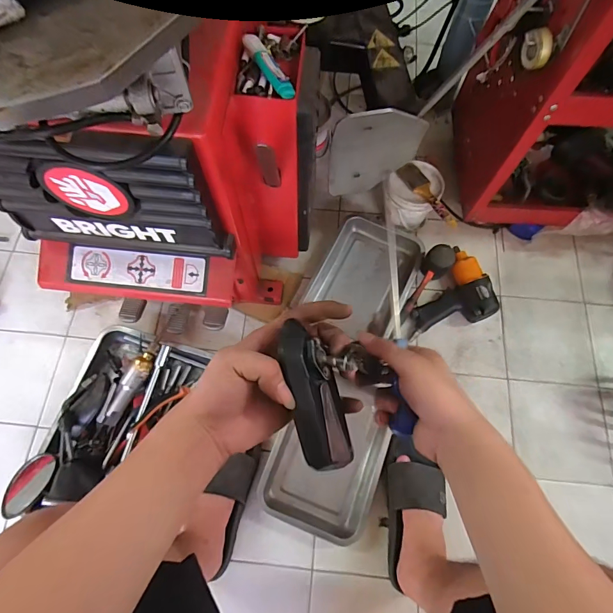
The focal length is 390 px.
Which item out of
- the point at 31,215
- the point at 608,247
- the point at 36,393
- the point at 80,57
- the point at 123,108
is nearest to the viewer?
the point at 80,57

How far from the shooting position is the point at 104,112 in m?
0.343

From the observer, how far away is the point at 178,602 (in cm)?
35.0

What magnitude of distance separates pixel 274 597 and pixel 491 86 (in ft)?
3.639

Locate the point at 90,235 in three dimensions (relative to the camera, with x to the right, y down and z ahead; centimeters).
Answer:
(-35.0, -11.6, 62.6)

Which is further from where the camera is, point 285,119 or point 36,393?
point 36,393

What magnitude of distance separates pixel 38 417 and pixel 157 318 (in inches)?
12.59

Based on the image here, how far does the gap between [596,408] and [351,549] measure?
2.012 feet

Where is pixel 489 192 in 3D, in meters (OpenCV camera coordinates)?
(0.396, -0.247, 0.834)

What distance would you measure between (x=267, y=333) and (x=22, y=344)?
83.2 cm

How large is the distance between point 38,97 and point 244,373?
20.7 centimetres

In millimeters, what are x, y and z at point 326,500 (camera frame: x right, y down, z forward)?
(41, 393, 784)

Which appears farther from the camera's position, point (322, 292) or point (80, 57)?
point (322, 292)

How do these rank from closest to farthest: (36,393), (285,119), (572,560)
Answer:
(572,560) < (285,119) < (36,393)

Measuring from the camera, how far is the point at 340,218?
3.378ft

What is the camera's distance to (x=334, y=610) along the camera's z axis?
0.723 metres

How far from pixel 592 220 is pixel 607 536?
673mm

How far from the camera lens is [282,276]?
0.945 metres

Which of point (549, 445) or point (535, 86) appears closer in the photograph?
point (535, 86)

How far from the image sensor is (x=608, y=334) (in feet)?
2.976

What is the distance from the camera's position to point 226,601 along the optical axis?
730 mm

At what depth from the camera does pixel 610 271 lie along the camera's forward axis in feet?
3.203

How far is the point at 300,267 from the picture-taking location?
96.8 centimetres
